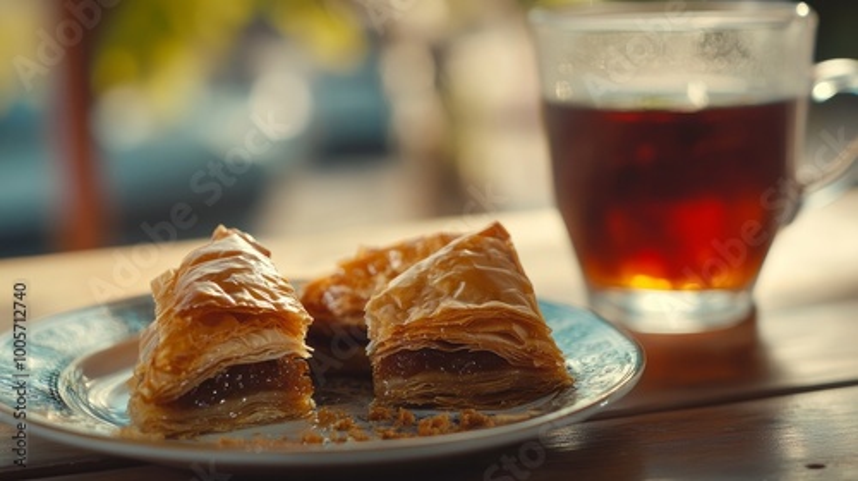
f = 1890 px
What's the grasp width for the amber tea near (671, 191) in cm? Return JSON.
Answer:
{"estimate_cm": 7.1}
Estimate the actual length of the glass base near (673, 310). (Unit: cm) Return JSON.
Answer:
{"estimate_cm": 5.1}
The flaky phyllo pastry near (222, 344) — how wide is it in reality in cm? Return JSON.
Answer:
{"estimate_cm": 4.5}
